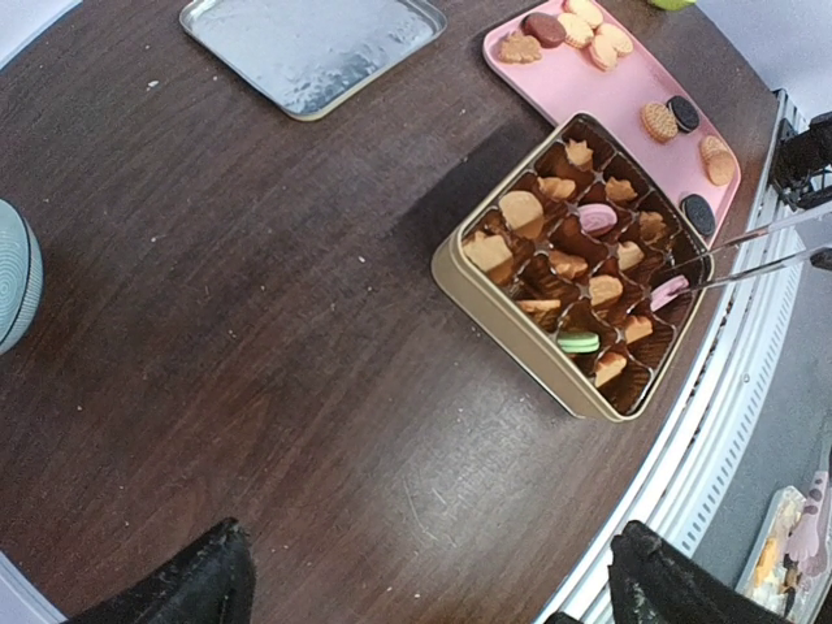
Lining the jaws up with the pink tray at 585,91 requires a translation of 155mm to the right and 145mm up.
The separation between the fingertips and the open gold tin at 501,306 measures 187mm.
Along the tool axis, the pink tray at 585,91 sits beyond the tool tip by 383mm.
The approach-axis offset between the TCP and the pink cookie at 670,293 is 226mm.
